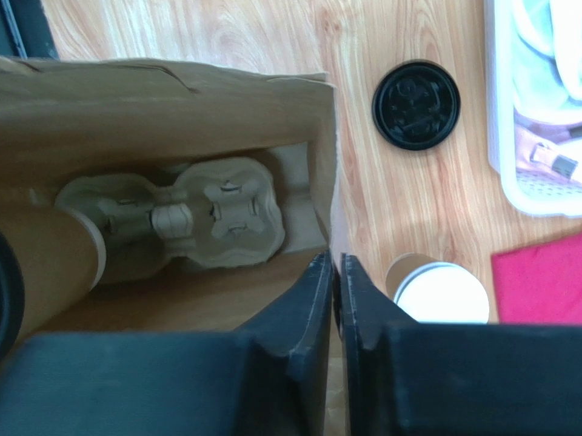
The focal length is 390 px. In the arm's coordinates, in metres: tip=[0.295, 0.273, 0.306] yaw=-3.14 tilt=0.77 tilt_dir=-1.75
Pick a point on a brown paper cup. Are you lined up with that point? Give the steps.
Brown paper cup: at (45, 264)
Going straight down, the gripper lands at: (294, 200)
Gap right in the image ≈ -0.142 m
Gap up in the image ≈ -0.013 m
Image right, in the arm's axes = (cos(yaw), sin(yaw)) = (cos(-3.14), sin(-3.14)) = (-1.000, -0.002)
Image up, in the arm's axes = (-sin(yaw), cos(yaw)) = (0.002, -1.000)
Move = gap right × image right + gap up × image up = -0.142 × (-1.000, -0.002) + (-0.013) × (0.002, -1.000) = (0.142, 0.013) m
Target = tip + move = (0.295, 0.273) + (0.142, 0.013) = (0.437, 0.286) m
Distance to move = √(0.142² + 0.013²) = 0.143 m
Lined up (within 0.02 m)? 0.143 ≥ 0.02, so no
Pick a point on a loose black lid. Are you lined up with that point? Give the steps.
Loose black lid: at (416, 104)
Going straight down, the gripper lands at: (294, 200)
Gap right in the image ≈ 0.128 m
Gap up in the image ≈ 0.101 m
Image right, in the arm's axes = (cos(yaw), sin(yaw)) = (cos(-3.14), sin(-3.14)) = (-1.000, -0.002)
Image up, in the arm's axes = (-sin(yaw), cos(yaw)) = (0.002, -1.000)
Move = gap right × image right + gap up × image up = 0.128 × (-1.000, -0.002) + 0.101 × (0.002, -1.000) = (-0.128, -0.101) m
Target = tip + move = (0.295, 0.273) + (-0.128, -0.101) = (0.167, 0.172) m
Distance to move = √((-0.128)² + (-0.101)²) = 0.163 m
Lined up (within 0.02 m)? 0.163 ≥ 0.02, so no
